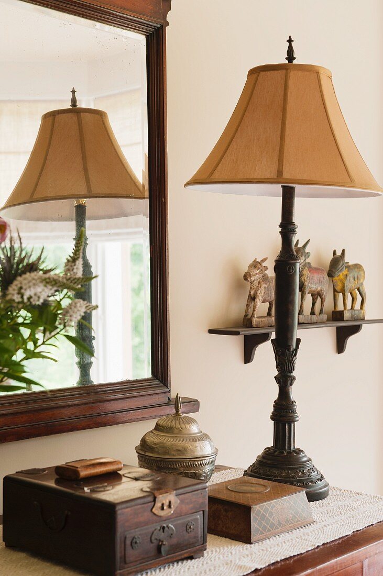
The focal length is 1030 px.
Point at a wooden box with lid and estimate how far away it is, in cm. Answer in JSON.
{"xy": [255, 508], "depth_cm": 150.1}
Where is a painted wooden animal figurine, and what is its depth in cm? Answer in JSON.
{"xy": [311, 286], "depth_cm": 216.2}
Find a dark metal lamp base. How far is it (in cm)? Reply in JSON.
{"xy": [290, 471], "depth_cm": 169.6}
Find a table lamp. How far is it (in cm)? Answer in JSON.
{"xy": [288, 164], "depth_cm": 161.8}
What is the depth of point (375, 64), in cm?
243.5
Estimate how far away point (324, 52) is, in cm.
227.1
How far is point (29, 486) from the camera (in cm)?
145.5
